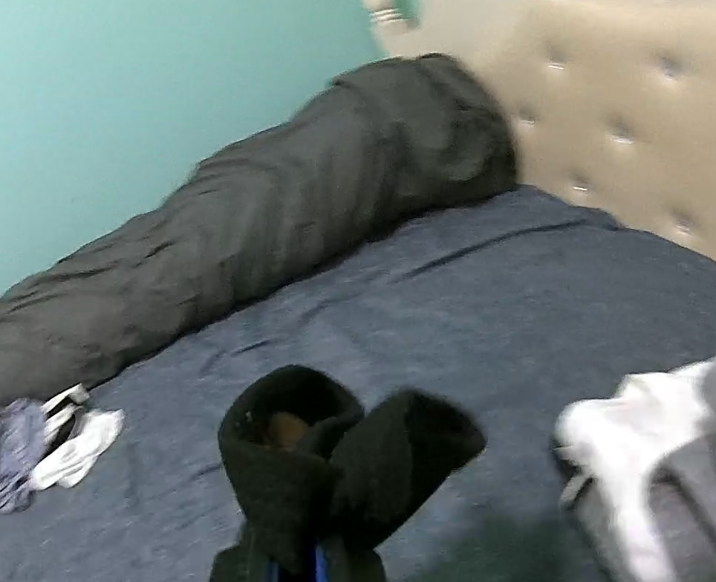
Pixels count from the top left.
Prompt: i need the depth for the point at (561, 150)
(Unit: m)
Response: roughly 0.643 m

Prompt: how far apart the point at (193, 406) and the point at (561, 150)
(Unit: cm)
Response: roughly 65.2 cm

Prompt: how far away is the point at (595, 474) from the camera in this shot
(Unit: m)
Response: roughly 0.233 m

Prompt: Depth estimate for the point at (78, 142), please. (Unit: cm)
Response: roughly 81.0 cm

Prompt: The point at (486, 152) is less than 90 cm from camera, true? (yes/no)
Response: yes

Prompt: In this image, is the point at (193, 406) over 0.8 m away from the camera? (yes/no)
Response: no

